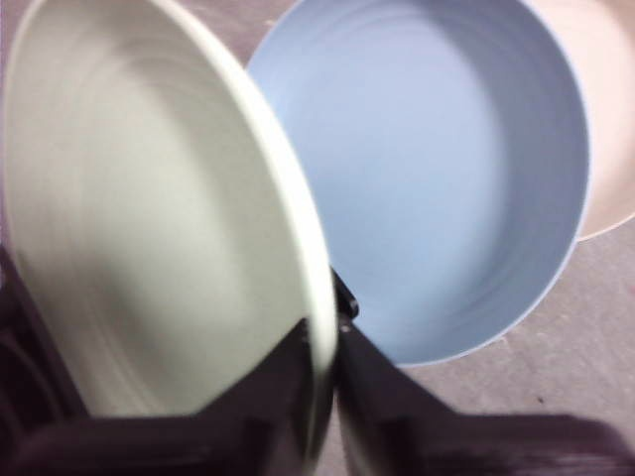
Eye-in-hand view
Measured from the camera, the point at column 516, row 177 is 7.8 inches away.
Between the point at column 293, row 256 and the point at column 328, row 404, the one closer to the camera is the point at column 328, row 404.
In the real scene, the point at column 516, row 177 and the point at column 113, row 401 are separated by 7.7 inches, point to point.
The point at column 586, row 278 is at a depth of 14.7 inches.
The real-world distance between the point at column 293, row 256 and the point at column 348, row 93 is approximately 5.5 inches.
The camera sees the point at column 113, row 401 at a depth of 7.4 inches.
